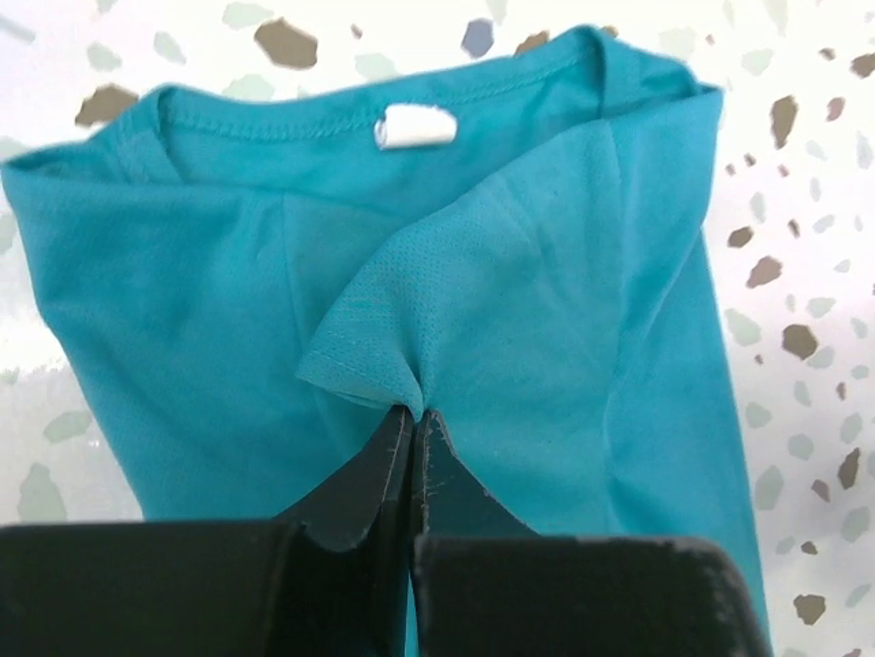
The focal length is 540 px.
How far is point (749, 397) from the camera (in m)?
0.239
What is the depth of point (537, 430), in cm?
19.9
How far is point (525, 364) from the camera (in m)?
0.195
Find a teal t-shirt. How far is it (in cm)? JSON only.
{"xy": [260, 279], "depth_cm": 18.0}
